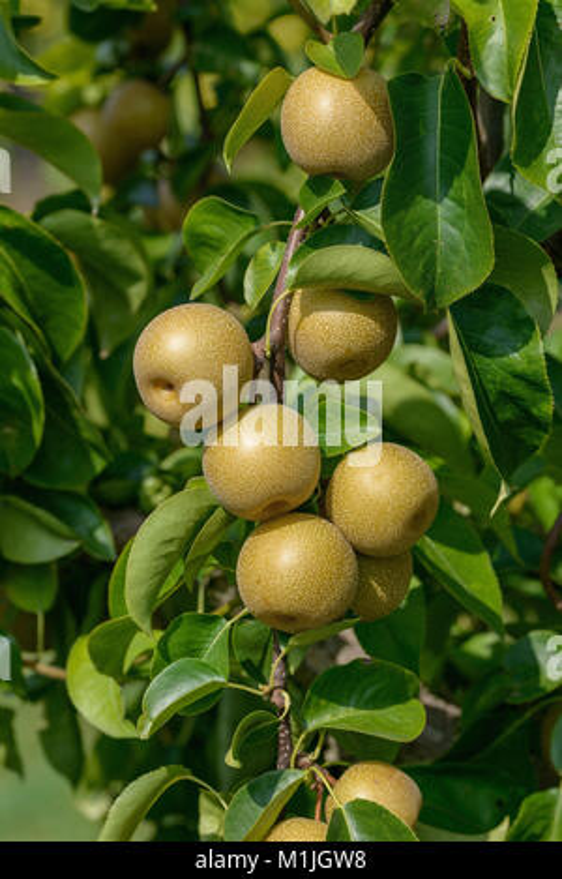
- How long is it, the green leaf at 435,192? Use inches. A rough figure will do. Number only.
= 5
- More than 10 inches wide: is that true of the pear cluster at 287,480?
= No.
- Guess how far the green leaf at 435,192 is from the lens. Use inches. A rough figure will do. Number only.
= 43
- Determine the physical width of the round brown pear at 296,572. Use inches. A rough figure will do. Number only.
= 3
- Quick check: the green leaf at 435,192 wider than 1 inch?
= Yes.
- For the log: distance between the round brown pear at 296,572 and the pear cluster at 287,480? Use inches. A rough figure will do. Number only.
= 2
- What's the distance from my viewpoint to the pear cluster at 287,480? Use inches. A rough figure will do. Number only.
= 42
